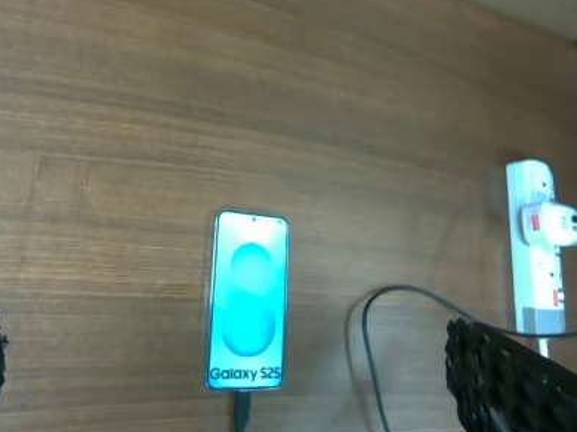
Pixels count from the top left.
**Question:** If the frame stays fixed, which way must the picture move to put the white plug at x=551, y=230 in the centre, right or left?
**Answer:** Left.

**Question:** Suppose a caption reads 'the white plug at x=551, y=230 appears on the right side of the phone at x=252, y=234'. Is the caption in error?
**Answer:** No.

